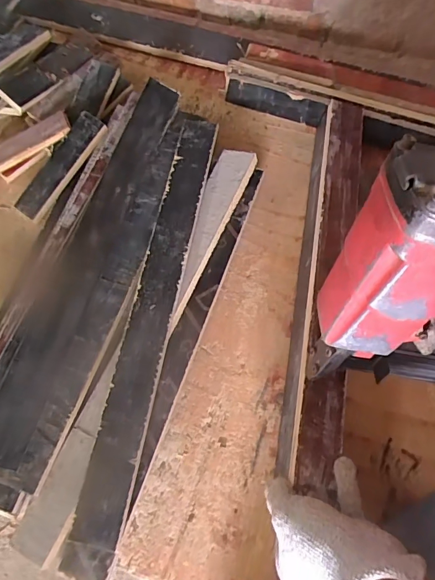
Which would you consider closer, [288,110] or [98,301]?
[98,301]

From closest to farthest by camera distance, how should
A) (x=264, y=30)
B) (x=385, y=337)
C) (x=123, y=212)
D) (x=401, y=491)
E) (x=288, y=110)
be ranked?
(x=385, y=337) < (x=401, y=491) < (x=123, y=212) < (x=288, y=110) < (x=264, y=30)

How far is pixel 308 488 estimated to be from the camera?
377 mm

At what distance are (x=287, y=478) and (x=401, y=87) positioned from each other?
56.9cm

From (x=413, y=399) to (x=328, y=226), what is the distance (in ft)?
0.727

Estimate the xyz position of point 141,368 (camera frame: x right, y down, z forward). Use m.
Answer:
(-0.079, 0.082, 0.421)

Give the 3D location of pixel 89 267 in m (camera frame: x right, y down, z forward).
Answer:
(-0.144, -0.025, 0.456)

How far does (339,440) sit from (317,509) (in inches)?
3.80

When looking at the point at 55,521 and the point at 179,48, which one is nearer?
the point at 55,521

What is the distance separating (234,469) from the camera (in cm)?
43.7

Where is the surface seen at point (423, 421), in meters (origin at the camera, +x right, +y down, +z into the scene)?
(0.231, 0.149, 0.456)

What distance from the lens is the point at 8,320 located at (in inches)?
17.44

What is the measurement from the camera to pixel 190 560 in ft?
1.334

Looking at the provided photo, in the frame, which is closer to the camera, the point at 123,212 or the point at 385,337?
the point at 385,337

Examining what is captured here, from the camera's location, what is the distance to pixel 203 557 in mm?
408

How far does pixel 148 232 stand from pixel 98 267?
0.255 feet

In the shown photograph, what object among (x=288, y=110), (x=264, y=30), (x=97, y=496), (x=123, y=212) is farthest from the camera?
(x=264, y=30)

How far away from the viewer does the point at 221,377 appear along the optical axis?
474 millimetres

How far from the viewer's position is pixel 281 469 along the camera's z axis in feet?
1.341

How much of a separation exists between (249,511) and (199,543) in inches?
2.33

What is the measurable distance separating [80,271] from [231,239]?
7.24 inches

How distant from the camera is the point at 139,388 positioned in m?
0.412

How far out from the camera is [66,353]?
43.6 cm
